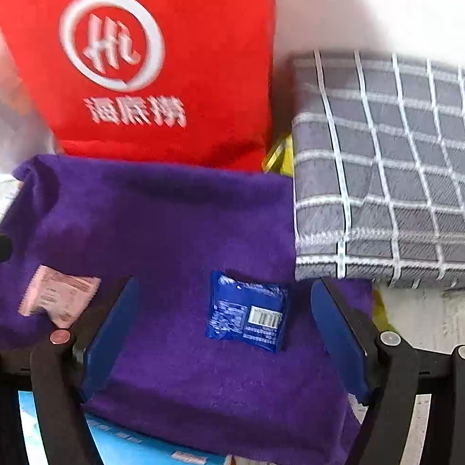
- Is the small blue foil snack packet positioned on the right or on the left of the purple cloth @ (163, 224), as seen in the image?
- right
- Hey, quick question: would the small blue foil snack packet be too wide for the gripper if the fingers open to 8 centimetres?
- no
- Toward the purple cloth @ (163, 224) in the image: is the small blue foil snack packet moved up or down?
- up
